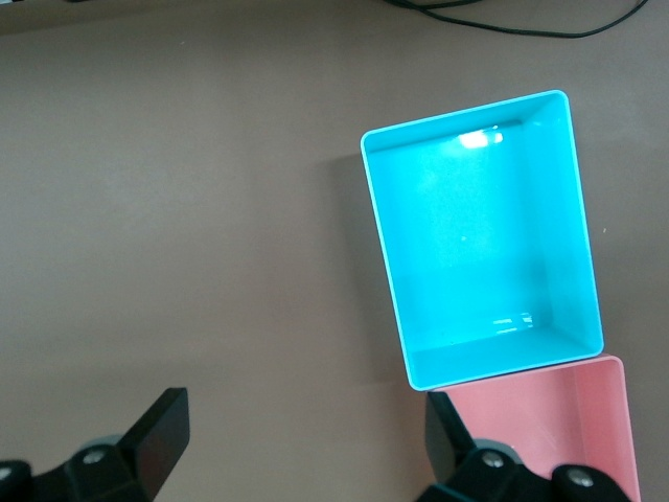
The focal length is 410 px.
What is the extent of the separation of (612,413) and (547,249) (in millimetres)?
227

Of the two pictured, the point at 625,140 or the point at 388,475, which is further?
the point at 388,475

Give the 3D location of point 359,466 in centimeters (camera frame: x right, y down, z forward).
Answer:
(3.4, 32.8, 61.5)

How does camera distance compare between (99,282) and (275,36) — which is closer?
(275,36)

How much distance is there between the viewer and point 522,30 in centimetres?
54.7

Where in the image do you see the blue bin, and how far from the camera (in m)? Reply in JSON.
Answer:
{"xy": [586, 252], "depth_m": 0.472}

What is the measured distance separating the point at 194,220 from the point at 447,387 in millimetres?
413

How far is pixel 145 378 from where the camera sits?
0.611 meters

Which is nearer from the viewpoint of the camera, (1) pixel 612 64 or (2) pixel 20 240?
(1) pixel 612 64

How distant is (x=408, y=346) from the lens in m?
0.595

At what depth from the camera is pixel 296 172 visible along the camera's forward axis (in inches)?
22.62

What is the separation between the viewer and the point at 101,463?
103 millimetres

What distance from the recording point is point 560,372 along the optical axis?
1.926 feet

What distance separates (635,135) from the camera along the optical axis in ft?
1.824

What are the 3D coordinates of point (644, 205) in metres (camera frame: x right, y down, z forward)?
(0.434, -0.067, 0.565)

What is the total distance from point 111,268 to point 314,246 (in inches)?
11.95

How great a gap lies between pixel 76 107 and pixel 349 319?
0.497 metres

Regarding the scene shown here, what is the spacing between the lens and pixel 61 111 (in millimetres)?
575
